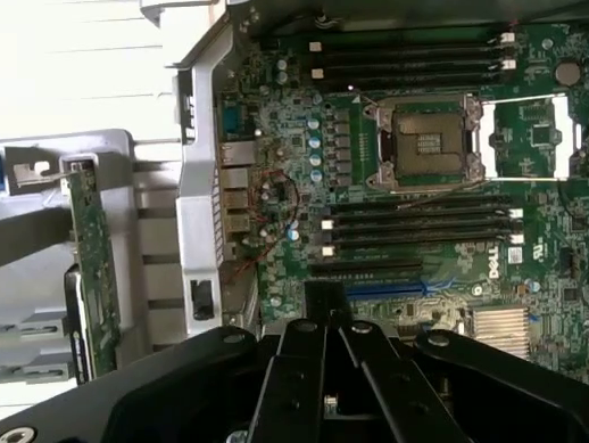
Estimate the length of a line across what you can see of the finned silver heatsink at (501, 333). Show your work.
Physical size ~ 4.4 cm
Edge pixels: (473, 333), (529, 333)
Apparent size = 529 - 473 = 56 px
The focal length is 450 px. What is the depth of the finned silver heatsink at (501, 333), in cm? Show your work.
Distance = focal length * physical size / apparent size = 450 * 4.4 / 56 = 35.4 cm
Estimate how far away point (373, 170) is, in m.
0.356
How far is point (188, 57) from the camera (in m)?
0.211
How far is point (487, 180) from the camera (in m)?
0.353
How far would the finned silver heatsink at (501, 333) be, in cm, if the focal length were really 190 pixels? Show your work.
Distance = focal length * physical size / apparent size = 190 * 4.4 / 56 = 14.9 cm
